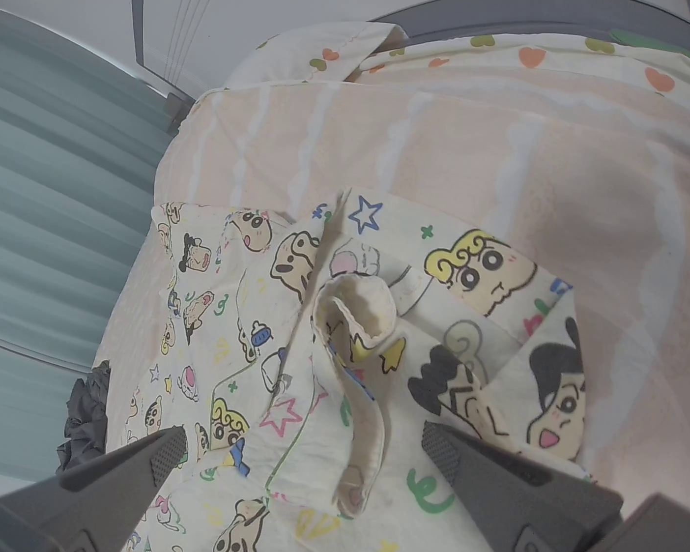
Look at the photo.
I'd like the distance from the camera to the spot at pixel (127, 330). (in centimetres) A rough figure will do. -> About 54cm
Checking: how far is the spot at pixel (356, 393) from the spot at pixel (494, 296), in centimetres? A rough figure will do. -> About 7cm
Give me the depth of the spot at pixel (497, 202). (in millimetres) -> About 117mm
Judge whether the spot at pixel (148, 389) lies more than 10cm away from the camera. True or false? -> True
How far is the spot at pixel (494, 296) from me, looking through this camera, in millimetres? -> About 102mm
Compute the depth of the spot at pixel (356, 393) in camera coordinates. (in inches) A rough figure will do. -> About 4in
